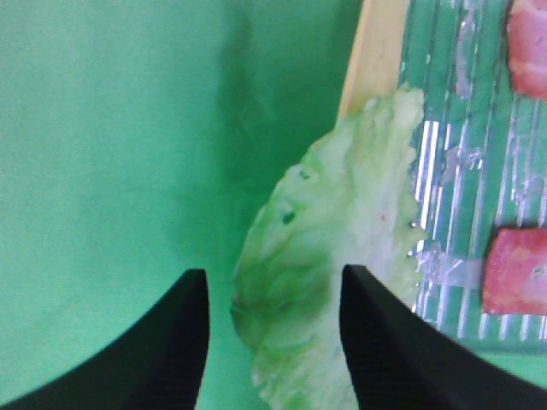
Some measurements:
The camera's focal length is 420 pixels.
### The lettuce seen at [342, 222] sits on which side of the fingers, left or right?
Right.

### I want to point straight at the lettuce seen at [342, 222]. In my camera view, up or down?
Up.

